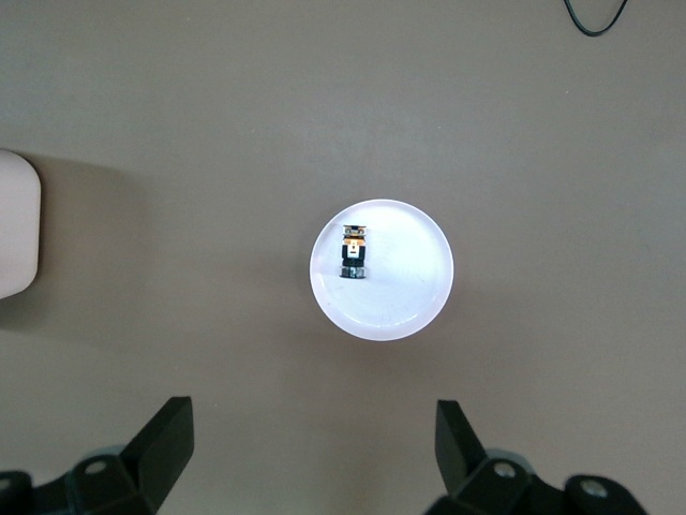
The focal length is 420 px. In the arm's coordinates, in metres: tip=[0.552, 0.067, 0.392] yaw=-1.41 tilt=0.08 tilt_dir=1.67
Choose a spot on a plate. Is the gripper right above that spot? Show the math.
Plate: at (403, 290)
Where the gripper would land: (356, 274)
Offset right in the picture ~ 0.062 m
Offset up in the picture ~ -0.026 m
Picture right, in the arm's axes = (cos(yaw), sin(yaw)) = (cos(-1.41), sin(-1.41)) = (0.160, -0.987)
Picture up, in the arm's axes = (-sin(yaw), cos(yaw)) = (0.987, 0.160)
Move = offset right * picture right + offset up * picture up = 0.062 * (0.160, -0.987) + (-0.026) * (0.987, 0.160) = (-0.016, -0.065) m
New position = tip + move = (0.552, 0.067) + (-0.016, -0.065) = (0.536, 0.002) m
Distance to move = sqrt((-0.016)**2 + (-0.065)**2) = 0.067 m
Lined up (within 0.02 m)? 0.067 >= 0.02, so no
